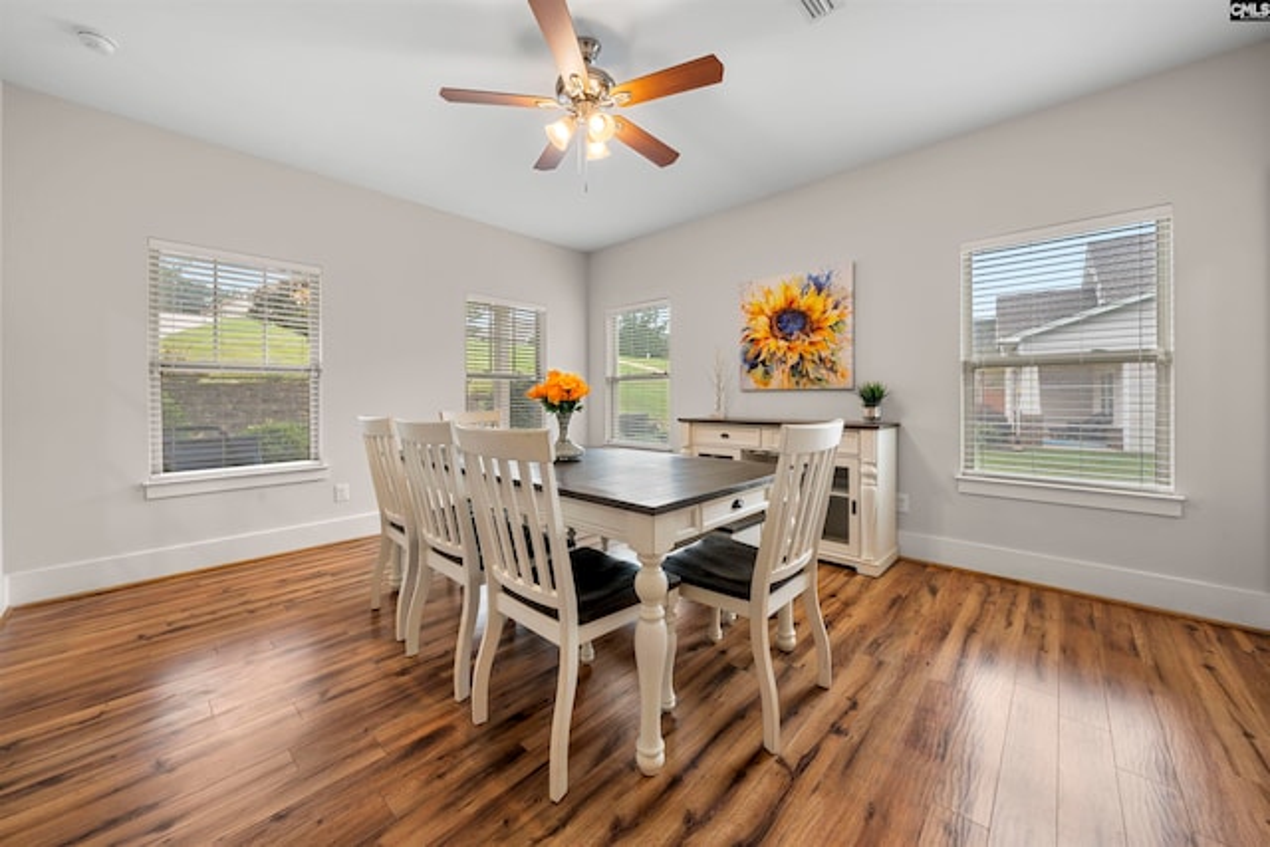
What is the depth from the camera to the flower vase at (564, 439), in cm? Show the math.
Edges: (567, 411), (569, 462)
Actual size across the line of sight: about 24.3 cm
Size in the image = sqrt((569 - 567)^2 + (462 - 411)^2) = 51 px
Focal length: about 510 px
Depth = focal length * actual size / size in the image = 510 * 24.3 / 51 = 243.0 cm
